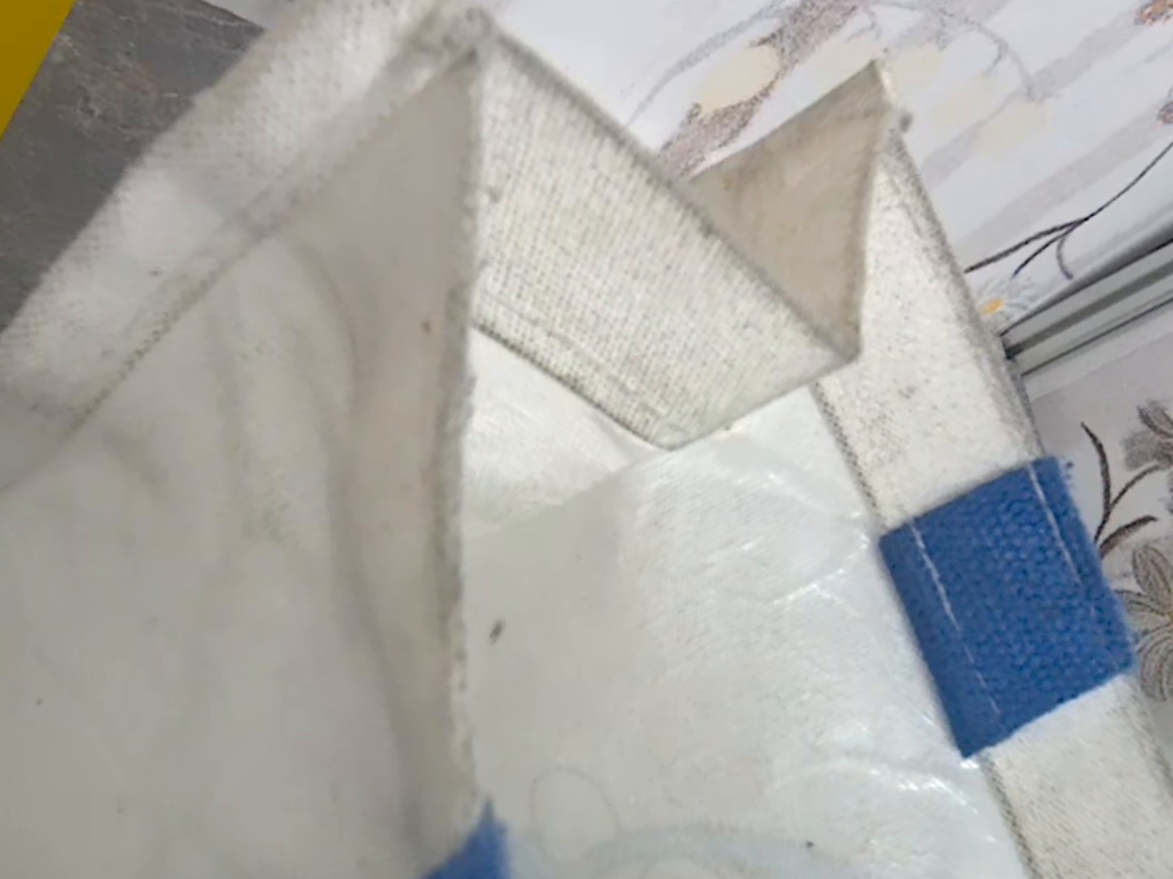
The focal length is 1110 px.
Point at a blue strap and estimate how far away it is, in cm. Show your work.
Pixel: (1001, 585)
Endpoints: (962, 497), (1052, 708)
Span in pixels = √((1052 − 962)² + (708 − 497)²) = 229 px
Physical span ≈ 3.8 cm
Depth = focal length × physical span / span in pixels = 1110 × 3.8 / 229 = 18.4 cm
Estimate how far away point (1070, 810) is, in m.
0.197
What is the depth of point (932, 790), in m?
0.200
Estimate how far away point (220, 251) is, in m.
0.122
